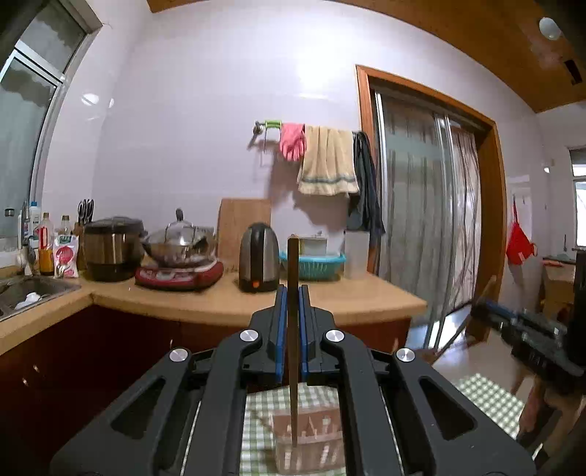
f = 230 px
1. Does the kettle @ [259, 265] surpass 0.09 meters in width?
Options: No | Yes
Yes
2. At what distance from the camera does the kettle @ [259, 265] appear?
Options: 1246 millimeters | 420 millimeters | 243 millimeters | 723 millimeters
723 millimeters
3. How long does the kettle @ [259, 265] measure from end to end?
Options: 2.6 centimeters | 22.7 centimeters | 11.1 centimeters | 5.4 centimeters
22.7 centimeters
